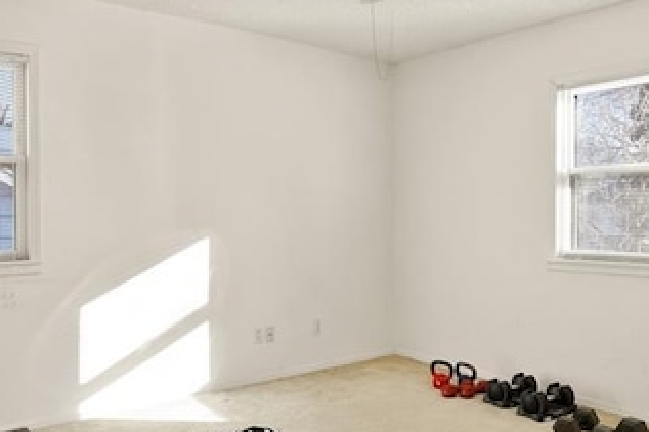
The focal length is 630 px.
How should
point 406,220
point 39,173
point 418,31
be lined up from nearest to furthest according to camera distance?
point 39,173 < point 418,31 < point 406,220

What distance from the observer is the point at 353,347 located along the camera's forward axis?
510 cm

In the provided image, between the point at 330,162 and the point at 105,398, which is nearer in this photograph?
the point at 105,398

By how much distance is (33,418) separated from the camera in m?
3.59

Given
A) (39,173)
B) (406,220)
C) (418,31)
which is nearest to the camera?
(39,173)

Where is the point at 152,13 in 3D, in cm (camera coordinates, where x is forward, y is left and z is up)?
(404, 110, 130)

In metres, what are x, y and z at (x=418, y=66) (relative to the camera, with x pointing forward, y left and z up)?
(5.14, -0.78, 1.23)

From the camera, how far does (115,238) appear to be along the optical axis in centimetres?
391

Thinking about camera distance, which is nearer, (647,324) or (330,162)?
(647,324)

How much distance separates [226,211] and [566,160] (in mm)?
2344

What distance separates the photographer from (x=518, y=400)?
3879 millimetres

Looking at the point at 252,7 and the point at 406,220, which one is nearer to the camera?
the point at 252,7

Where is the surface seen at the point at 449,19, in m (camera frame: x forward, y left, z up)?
(4.15, -0.83, 1.30)

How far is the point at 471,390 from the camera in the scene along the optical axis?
13.6 feet

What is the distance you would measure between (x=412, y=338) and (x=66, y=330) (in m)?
2.72

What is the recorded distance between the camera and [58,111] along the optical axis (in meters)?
3.69

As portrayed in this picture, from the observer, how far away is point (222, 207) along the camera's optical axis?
439 cm

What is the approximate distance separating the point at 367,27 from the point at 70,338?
2812mm

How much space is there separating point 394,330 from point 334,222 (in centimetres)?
113

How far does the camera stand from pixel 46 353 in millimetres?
3642

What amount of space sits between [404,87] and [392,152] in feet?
1.84

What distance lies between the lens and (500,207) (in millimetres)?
4497

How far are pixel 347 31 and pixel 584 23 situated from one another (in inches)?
62.5
